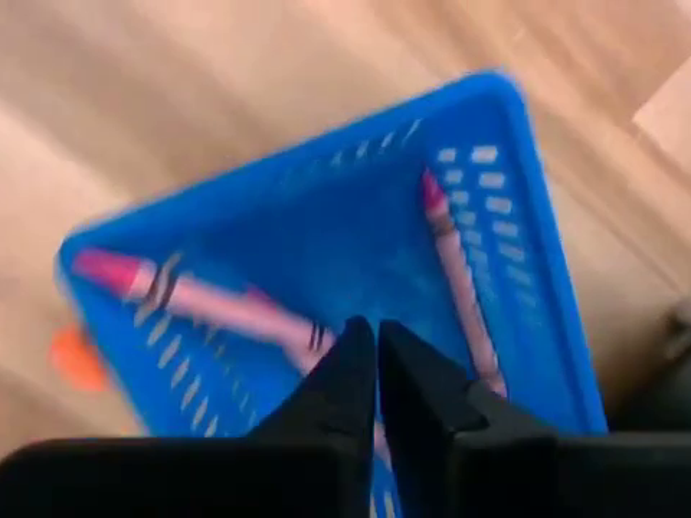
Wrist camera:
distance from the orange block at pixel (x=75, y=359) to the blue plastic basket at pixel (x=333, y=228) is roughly 11.0 cm
